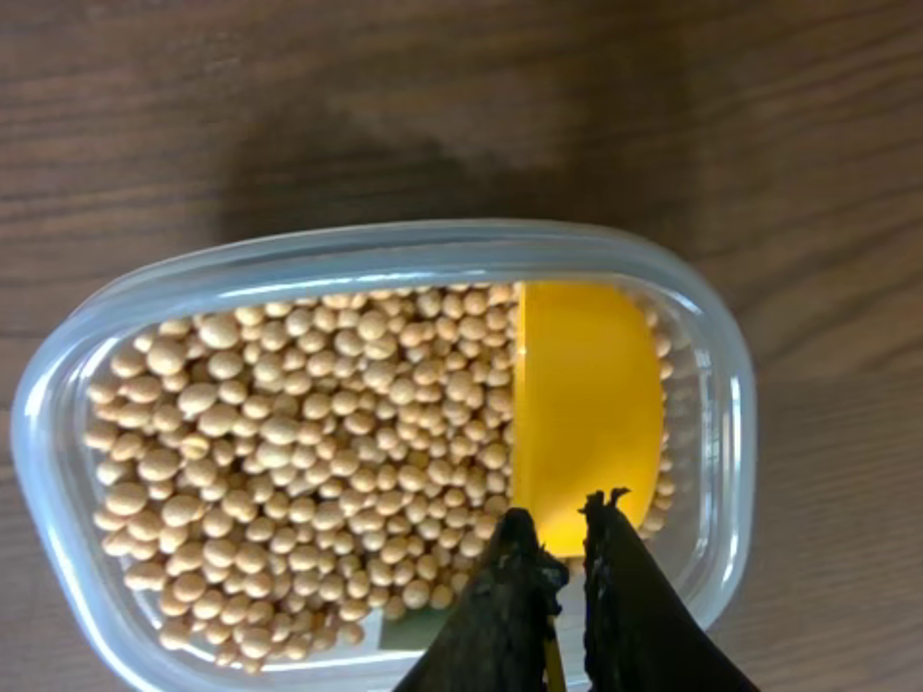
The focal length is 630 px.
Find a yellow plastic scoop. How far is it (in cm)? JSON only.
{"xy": [587, 393], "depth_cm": 15.4}
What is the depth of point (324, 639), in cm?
16.4
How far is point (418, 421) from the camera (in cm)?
16.4
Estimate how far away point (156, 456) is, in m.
0.14
